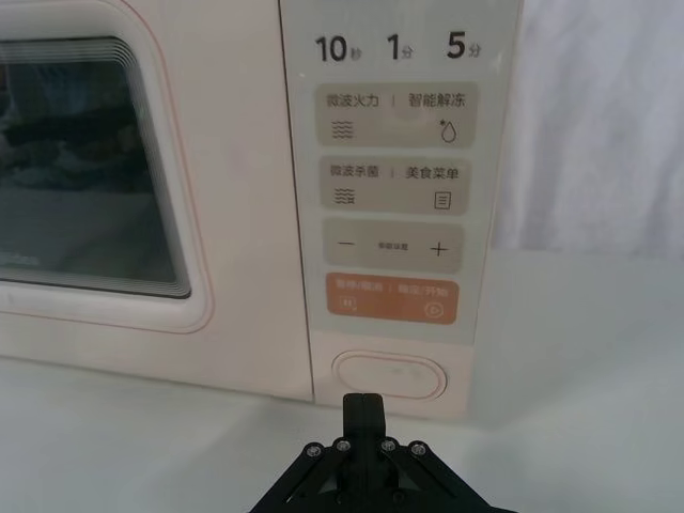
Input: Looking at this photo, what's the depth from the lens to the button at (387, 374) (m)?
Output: around 0.21 m
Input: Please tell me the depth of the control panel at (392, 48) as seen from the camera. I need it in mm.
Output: around 140 mm
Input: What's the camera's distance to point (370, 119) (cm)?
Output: around 15 cm
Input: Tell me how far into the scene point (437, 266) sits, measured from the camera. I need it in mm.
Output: around 176 mm
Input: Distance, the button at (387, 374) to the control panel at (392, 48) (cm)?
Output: around 15 cm
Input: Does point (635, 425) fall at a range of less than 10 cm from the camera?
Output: no
